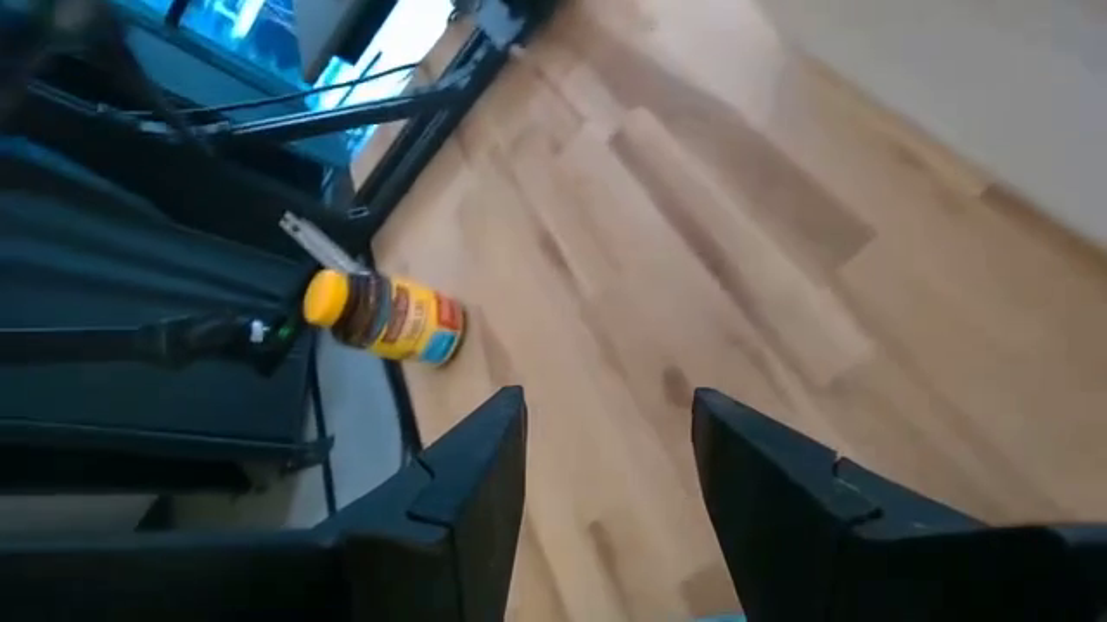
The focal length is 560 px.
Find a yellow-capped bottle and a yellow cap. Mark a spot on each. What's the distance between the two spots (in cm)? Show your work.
Yellow-capped bottle: at (386, 313), depth ≈ 49.1 cm
Yellow cap: at (329, 291), depth ≈ 47.5 cm
Offset in the image plane ≈ 4.8 cm
Depth offset = 49.1 - 47.5 = 1.6 cm
Straight-line distance = √(offset in the image plane² + depth offset²) = √(4.8² + 1.6²) = 5.1 cm
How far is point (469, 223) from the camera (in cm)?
59.9
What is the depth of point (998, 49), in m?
0.298
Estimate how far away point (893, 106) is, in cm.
32.8
